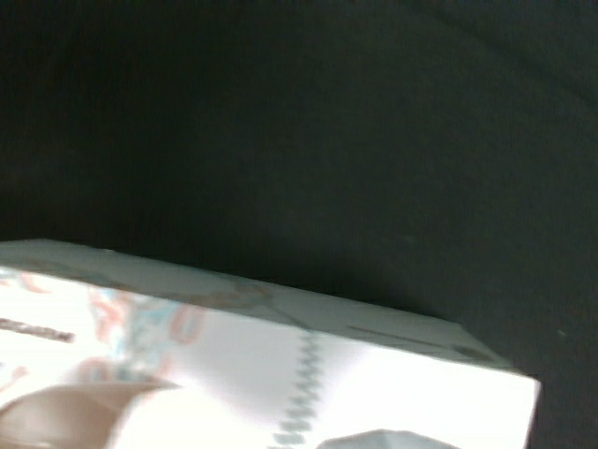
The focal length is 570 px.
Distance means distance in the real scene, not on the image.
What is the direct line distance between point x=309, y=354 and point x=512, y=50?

18.4 centimetres.

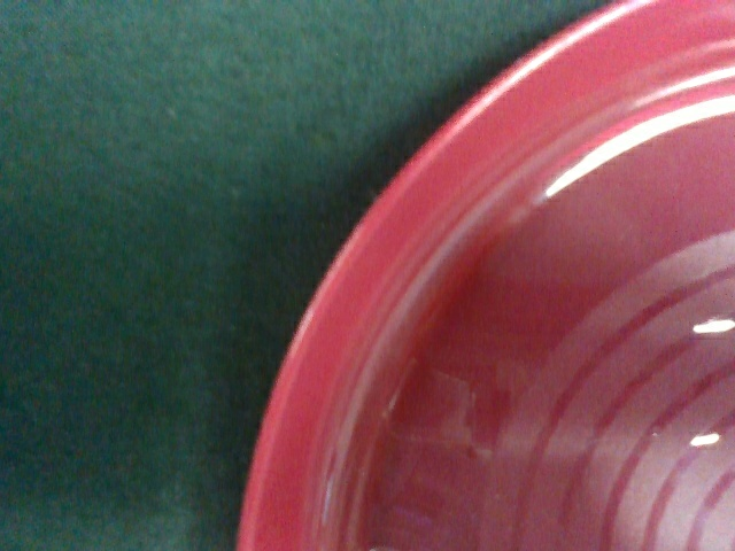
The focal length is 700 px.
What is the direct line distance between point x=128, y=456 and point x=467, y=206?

7.1 centimetres.

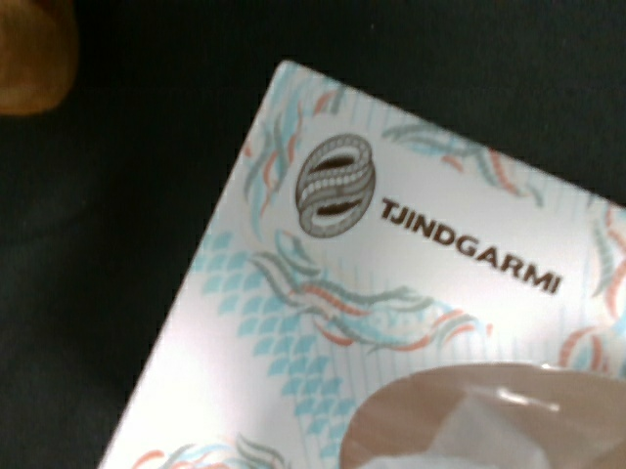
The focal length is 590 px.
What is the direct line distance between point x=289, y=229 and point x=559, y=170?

12.9 centimetres.

